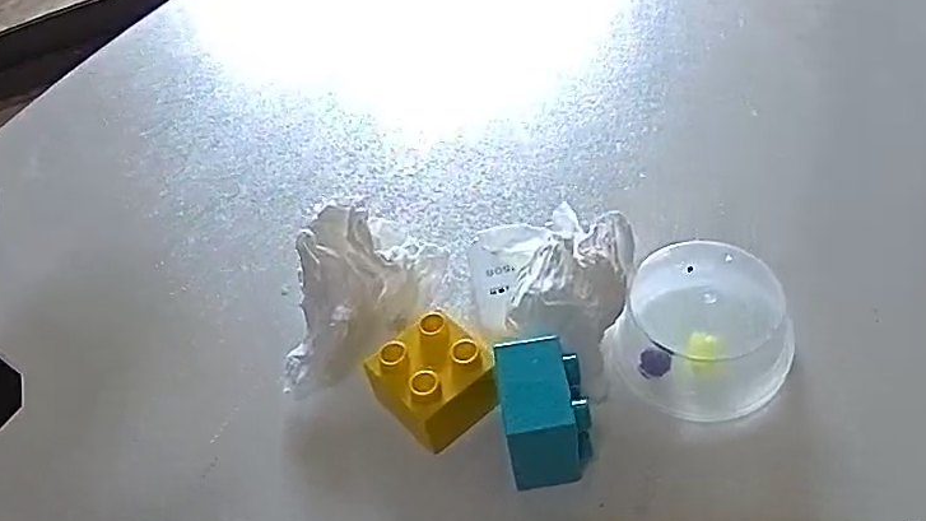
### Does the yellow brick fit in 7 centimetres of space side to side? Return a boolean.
true

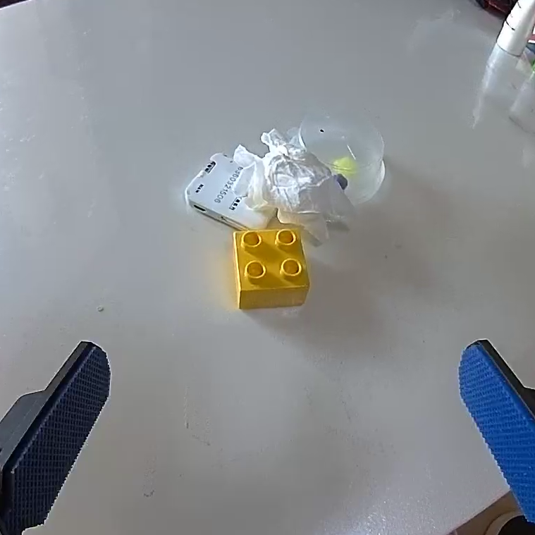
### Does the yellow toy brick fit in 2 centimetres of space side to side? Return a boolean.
false

